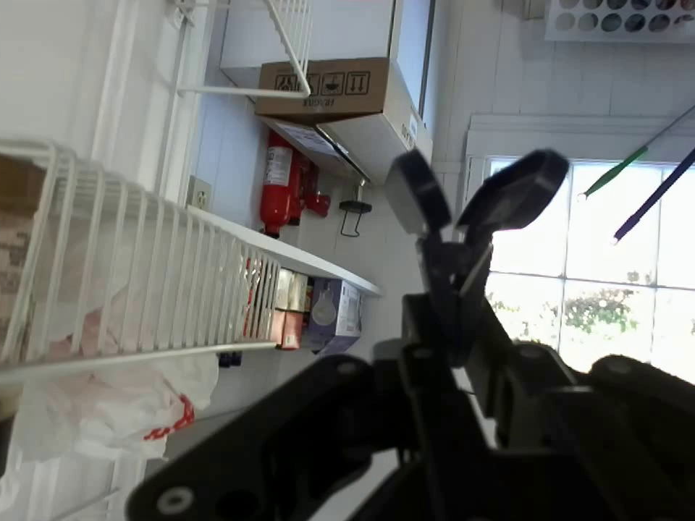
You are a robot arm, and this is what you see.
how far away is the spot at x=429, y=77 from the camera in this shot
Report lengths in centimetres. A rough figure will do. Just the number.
134
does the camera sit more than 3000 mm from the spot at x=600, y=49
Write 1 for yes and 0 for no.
0
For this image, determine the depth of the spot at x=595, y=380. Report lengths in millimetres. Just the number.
118
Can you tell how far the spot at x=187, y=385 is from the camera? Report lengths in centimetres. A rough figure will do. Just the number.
29
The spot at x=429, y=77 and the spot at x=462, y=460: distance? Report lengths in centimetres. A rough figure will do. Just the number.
136
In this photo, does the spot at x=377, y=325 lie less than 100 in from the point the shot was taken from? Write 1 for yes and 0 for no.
1
